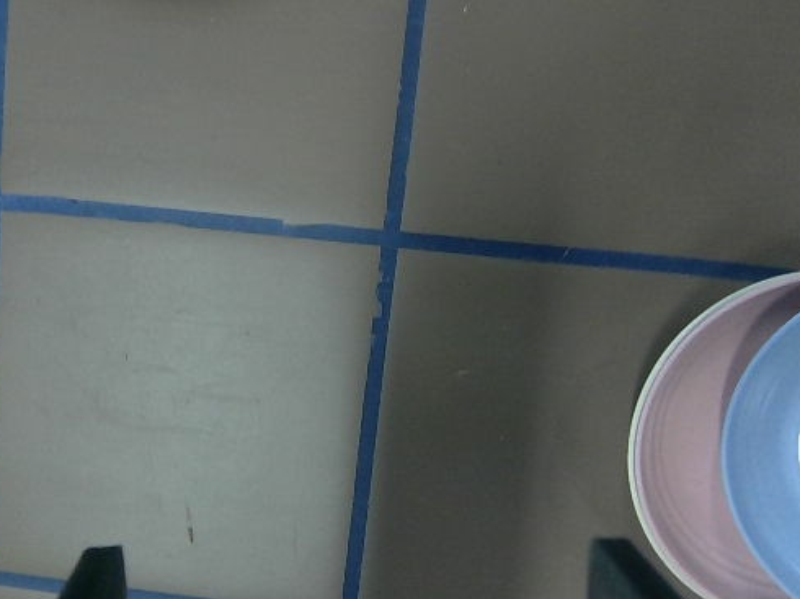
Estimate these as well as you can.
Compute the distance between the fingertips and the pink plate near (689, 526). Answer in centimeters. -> 36.6 cm.
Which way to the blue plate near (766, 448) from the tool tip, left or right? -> Right.
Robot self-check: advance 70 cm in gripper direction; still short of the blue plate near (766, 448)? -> Nope.
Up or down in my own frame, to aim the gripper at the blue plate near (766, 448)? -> Down.
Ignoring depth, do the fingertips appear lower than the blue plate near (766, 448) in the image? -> Yep.
